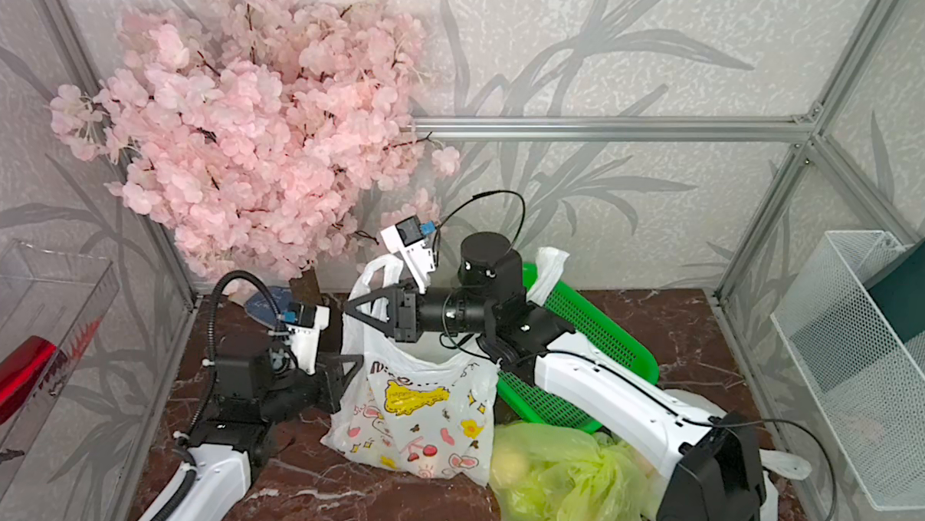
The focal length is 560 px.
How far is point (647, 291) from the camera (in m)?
1.244
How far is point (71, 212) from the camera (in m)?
0.890
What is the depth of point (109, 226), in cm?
99.2
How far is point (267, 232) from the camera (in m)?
0.820
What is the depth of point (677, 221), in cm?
114.0
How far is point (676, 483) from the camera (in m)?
0.504
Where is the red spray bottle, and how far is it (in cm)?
(3, 391), 64.3 cm
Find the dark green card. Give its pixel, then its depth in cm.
(921, 287), 75.6 cm
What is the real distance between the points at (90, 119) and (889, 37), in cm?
111.6
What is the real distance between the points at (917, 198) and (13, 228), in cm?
125.7
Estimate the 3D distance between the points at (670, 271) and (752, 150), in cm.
30.0
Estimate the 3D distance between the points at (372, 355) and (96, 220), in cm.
57.3
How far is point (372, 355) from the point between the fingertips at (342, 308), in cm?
8.2
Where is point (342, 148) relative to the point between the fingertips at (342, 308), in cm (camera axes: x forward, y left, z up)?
2.1, 0.3, 21.1
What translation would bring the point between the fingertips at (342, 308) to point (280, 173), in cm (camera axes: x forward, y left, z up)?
6.2, 9.6, 19.1
